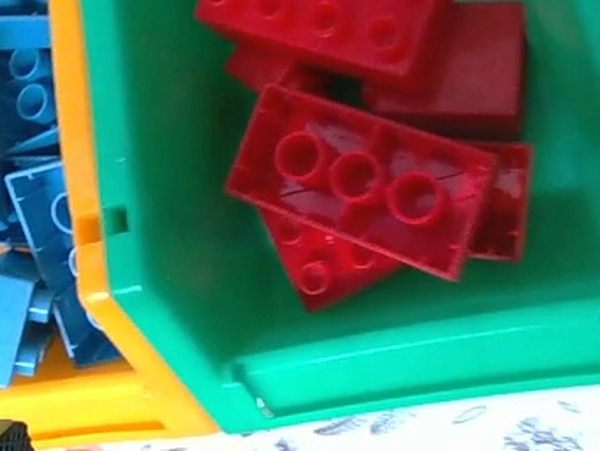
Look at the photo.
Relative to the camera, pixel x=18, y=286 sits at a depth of 19.6 cm.
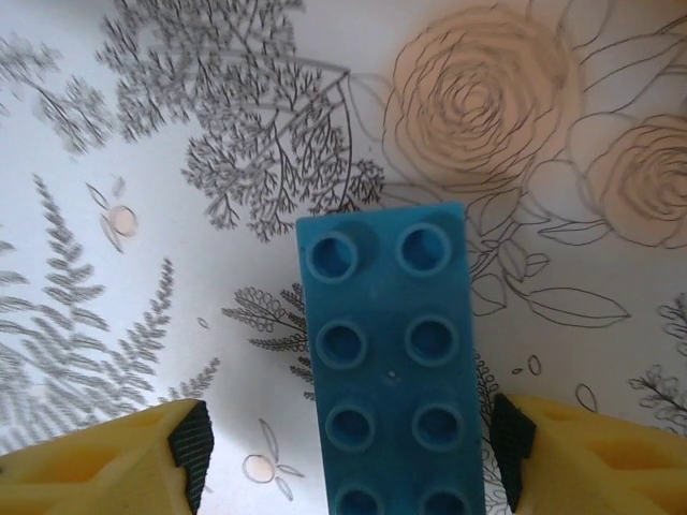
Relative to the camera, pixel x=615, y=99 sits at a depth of 8.5 cm.
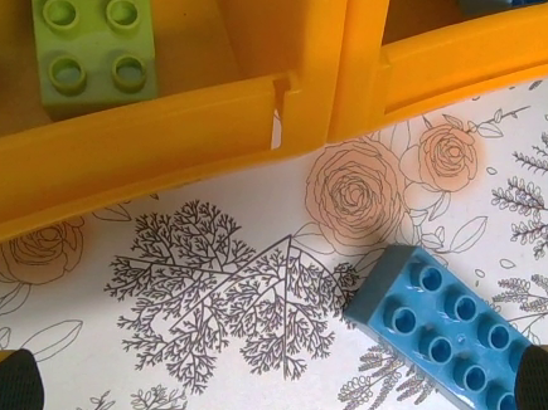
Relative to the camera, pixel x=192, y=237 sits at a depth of 15.9 cm.
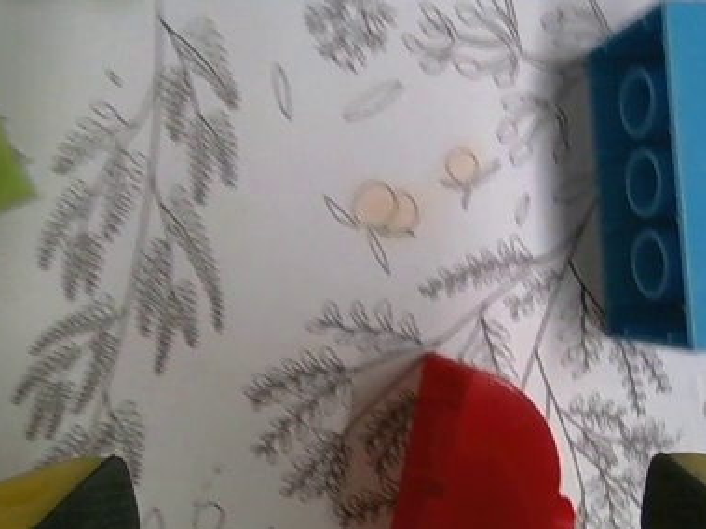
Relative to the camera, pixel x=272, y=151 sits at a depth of 14.6 cm.
